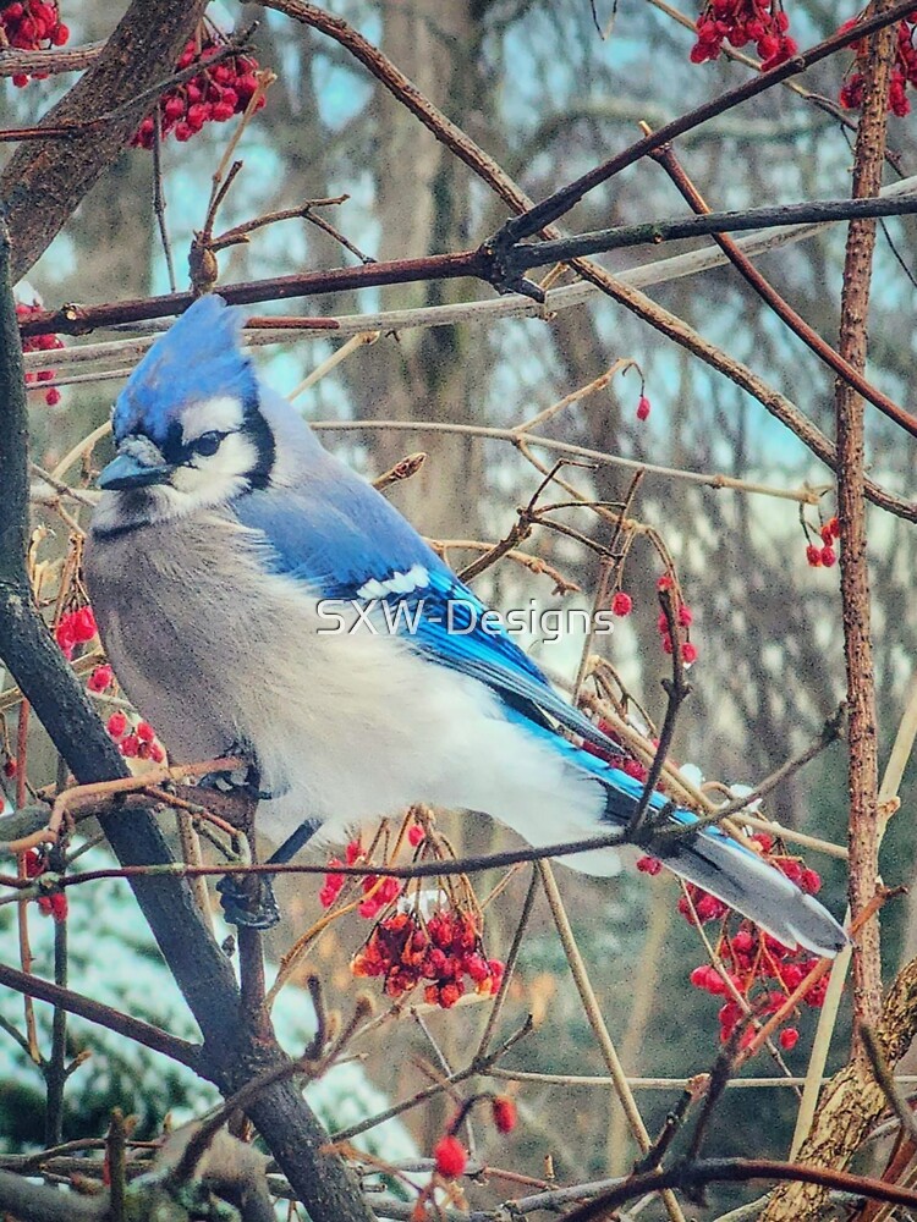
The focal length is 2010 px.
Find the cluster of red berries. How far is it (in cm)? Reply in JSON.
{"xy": [753, 954], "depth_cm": 60.7}
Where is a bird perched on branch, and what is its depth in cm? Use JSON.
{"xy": [342, 638], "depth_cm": 55.1}
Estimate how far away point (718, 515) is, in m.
0.69
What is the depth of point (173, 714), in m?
0.54
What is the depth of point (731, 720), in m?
0.68
